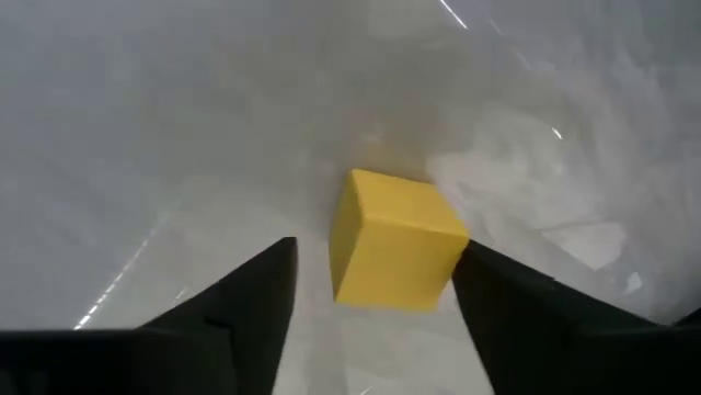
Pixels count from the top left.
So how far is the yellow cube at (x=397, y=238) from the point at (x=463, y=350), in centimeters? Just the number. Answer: 9.9
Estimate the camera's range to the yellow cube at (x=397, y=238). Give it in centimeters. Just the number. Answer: 8.8
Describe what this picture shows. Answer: A yellow block sits between two black gripper fingers, above a shiny grey surface that looks like plastic sheeting.
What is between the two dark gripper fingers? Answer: A yellow block
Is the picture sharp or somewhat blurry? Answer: Somewhat blurry
